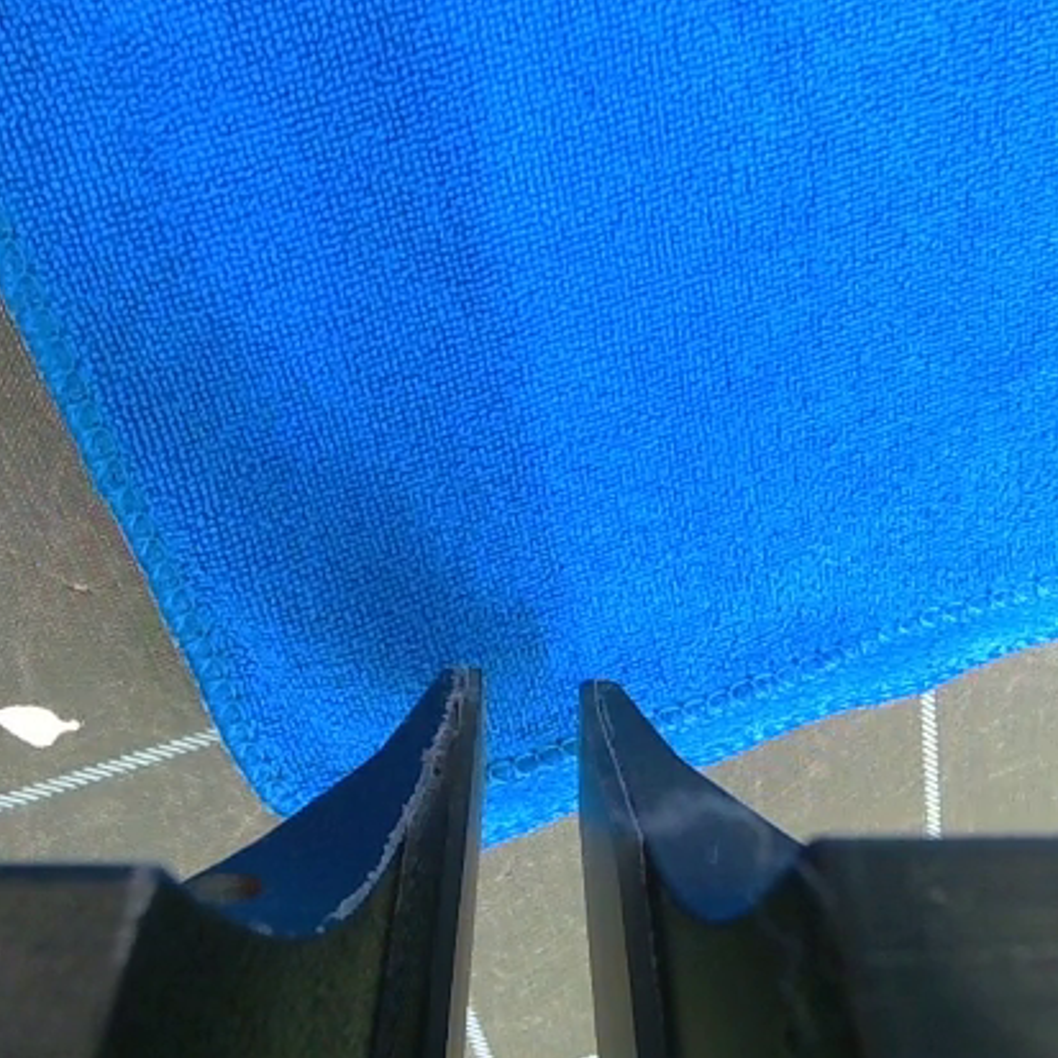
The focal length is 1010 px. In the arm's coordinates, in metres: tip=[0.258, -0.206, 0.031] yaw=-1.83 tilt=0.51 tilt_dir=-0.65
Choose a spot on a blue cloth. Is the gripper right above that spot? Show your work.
Blue cloth: pixel (762, 336)
Spot straight below the gripper: (512, 655)
Error right in the picture ≈ 0.039 m
Error up in the picture ≈ 0.050 m
Picture right, in the arm's axes = (cos(yaw), sin(yaw)) = (cos(-1.83), sin(-1.83)) = (-0.256, -0.967)
Picture up, in the arm's axes = (-sin(yaw), cos(yaw)) = (0.967, -0.256)
Move = error right × picture right + error up × picture up = 0.039 × (-0.256, -0.967) + 0.050 × (0.967, -0.256) = (0.038, -0.051) m
New position = tip + move = (0.258, -0.206) + (0.038, -0.051) = (0.296, -0.257) m
Length of the move = √(0.038² + (-0.051)²) = 0.064 m
Lined up (within 0.02 m)? 0.064 ≥ 0.02, so no
